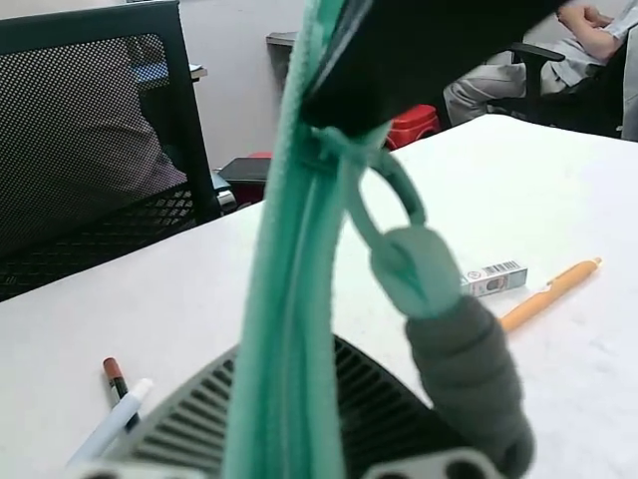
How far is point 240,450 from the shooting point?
0.281 ft

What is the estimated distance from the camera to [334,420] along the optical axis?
8.8 centimetres

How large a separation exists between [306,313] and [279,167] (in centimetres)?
3.3

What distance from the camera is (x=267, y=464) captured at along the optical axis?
0.291 feet

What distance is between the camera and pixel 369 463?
0.260ft

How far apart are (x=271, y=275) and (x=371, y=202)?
508 millimetres

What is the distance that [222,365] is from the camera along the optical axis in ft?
0.339

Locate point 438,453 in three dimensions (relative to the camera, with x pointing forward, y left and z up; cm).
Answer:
(7.8, -2.2, -3.7)

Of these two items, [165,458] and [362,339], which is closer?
[165,458]

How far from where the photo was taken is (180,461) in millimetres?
82

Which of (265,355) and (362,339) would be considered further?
(362,339)

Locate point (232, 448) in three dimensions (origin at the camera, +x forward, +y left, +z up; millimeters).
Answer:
(85, 14, -40)

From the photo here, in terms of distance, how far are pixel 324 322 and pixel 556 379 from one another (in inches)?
11.51

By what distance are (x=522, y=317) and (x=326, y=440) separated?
1.085 ft

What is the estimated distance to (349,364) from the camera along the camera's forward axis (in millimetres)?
102

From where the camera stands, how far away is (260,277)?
9.3 cm

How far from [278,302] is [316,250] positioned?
0.044 feet

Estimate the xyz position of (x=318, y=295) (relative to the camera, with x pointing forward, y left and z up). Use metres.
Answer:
(0.096, -0.002, -0.013)

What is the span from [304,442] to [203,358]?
0.967 ft

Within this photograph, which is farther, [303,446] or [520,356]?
[520,356]

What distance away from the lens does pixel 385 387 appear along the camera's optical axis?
0.314 feet
